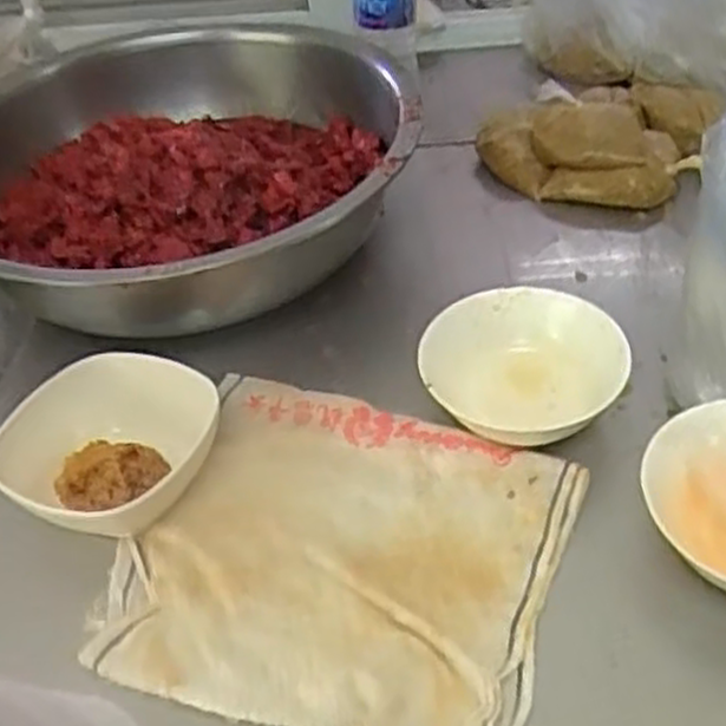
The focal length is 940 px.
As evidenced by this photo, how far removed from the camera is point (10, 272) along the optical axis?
0.645 m

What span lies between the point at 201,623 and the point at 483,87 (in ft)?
2.404

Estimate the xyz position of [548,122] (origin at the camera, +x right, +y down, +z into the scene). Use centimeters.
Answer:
(17.2, -22.3, 84.9)

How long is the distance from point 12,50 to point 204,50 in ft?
0.996

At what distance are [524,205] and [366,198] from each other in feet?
0.795

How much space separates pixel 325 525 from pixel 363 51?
49.9cm

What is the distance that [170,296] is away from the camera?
66.8 cm

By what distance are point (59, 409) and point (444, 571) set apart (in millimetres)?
281

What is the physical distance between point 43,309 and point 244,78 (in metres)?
0.380

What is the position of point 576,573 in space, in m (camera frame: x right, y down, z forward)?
(0.129, 0.126, 0.569)

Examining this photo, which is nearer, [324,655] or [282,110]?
[324,655]

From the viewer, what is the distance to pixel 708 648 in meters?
0.530

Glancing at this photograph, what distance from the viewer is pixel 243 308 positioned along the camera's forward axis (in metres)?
0.716

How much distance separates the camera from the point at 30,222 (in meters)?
0.800

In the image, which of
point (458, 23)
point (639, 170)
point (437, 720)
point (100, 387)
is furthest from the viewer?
point (458, 23)

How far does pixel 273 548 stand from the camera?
60.3cm

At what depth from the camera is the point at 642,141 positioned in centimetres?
81.4

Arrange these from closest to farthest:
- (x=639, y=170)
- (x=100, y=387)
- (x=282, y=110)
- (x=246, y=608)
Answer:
(x=246, y=608), (x=100, y=387), (x=639, y=170), (x=282, y=110)

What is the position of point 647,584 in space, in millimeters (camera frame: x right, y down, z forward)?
(169, 132, 561)

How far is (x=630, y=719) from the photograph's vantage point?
50.1 cm

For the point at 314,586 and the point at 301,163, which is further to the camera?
the point at 301,163

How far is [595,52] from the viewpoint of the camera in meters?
0.975

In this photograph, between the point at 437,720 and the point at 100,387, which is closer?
the point at 437,720
